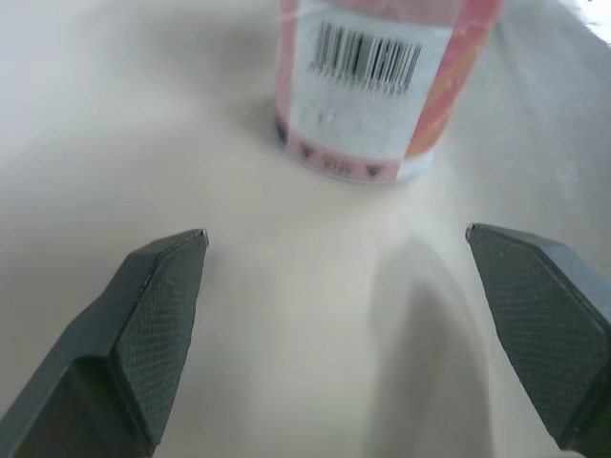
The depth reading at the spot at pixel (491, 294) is 3.5 inches.
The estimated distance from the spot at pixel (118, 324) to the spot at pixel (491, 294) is 3.2 inches.
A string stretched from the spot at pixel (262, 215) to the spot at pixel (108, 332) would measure 2.6 inches.
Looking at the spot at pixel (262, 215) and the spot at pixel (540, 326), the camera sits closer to the spot at pixel (540, 326).
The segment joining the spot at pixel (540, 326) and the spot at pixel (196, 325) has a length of 2.9 inches.
